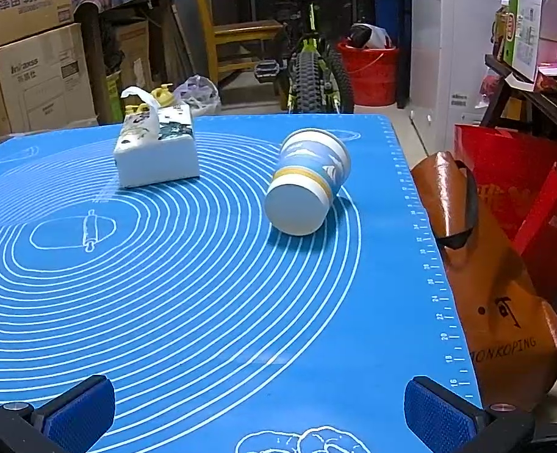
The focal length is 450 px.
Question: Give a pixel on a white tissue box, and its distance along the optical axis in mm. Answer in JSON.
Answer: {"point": [157, 152], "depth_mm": 469}

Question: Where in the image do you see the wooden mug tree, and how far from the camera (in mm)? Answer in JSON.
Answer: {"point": null, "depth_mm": null}

